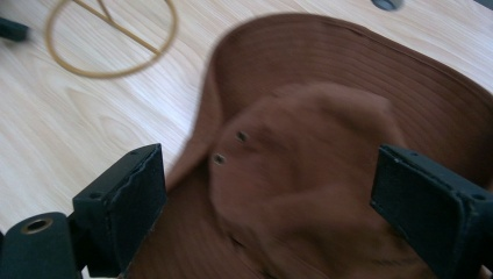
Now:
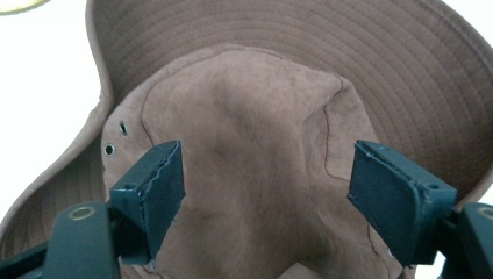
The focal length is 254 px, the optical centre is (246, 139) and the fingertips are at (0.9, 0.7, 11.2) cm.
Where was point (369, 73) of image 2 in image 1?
[392, 110]
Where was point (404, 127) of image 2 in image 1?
[427, 147]
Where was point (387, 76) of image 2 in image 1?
[406, 111]
